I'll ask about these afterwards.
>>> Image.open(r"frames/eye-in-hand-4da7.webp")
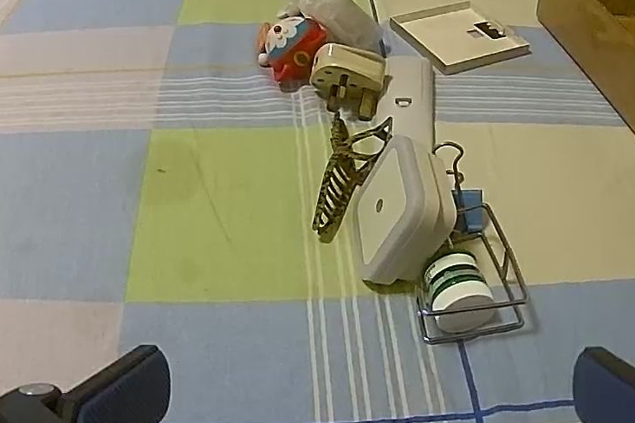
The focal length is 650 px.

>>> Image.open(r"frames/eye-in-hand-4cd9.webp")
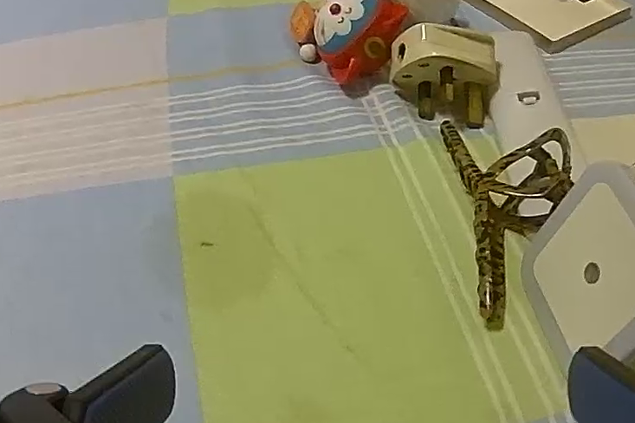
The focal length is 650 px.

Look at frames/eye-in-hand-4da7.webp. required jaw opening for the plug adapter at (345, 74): 5.2 centimetres
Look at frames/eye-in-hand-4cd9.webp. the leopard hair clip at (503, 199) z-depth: 27.9 centimetres
